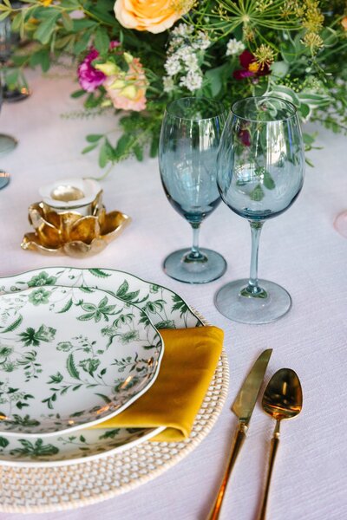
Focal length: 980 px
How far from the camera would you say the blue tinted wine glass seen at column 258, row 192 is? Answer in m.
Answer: It's roughly 0.890 m from the lens.
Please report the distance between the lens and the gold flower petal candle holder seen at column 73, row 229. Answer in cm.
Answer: About 103.6 cm.
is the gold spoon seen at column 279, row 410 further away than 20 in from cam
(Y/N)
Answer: Y
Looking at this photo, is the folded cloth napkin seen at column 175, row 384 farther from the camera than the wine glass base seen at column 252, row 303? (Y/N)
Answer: N
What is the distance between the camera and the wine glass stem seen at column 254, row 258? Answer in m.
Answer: Depth: 0.941 m.
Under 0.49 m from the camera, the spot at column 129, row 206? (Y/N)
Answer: N
